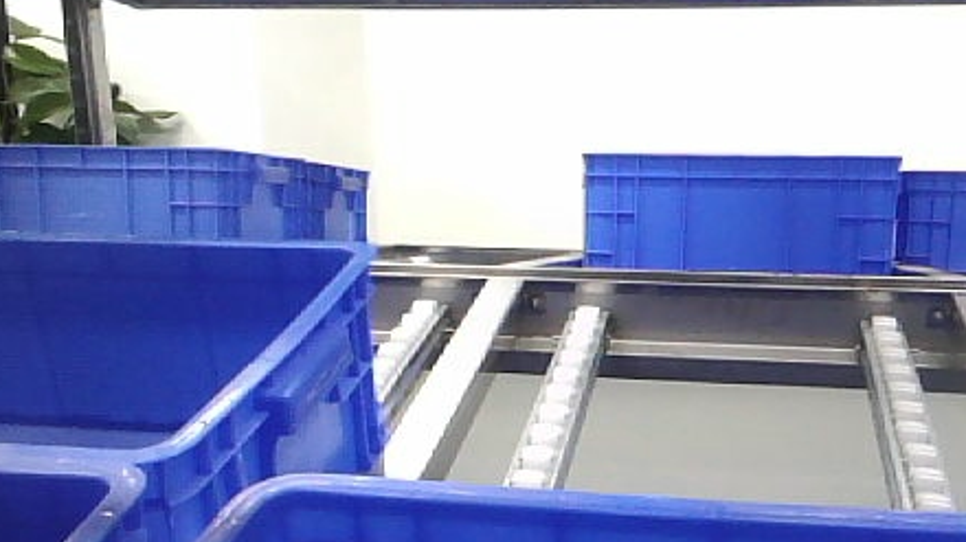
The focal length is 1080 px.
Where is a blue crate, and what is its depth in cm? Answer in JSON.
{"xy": [661, 211], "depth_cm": 151.9}
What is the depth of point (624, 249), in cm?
153.5
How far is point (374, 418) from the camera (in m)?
0.804
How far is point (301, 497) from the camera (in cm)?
49.3
